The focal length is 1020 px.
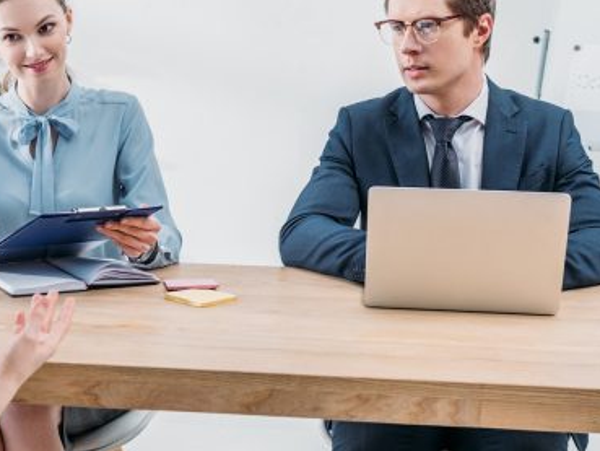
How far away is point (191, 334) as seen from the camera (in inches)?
53.9

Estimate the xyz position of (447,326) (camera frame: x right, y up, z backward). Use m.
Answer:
(0.21, -0.14, -1.47)

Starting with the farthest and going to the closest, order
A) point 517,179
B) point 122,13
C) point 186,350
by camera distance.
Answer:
point 122,13
point 517,179
point 186,350

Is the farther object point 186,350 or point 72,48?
point 72,48

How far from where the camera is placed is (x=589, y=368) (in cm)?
131

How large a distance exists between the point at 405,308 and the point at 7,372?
656 millimetres

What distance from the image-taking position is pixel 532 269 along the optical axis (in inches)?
59.0

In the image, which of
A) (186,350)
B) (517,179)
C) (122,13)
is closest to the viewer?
(186,350)

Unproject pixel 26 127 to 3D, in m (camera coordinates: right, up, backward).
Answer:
(-0.55, 0.20, -2.00)

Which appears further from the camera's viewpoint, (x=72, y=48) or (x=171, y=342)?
(x=72, y=48)

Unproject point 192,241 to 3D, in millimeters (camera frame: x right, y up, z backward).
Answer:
(-401, -61, -3774)

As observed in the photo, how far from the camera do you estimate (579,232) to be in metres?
1.82

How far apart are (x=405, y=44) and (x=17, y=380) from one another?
3.67ft

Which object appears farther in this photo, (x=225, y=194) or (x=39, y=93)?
(x=225, y=194)

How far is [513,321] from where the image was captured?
4.94 feet

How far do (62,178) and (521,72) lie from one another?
1.97 metres

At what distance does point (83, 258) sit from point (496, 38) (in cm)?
216

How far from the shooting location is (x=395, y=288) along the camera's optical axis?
152cm

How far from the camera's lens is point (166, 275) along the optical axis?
1.72m

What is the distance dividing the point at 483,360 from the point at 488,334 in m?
0.12

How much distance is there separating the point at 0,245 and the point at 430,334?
670mm

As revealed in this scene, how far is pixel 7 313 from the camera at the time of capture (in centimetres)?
142

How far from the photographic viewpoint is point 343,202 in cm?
191
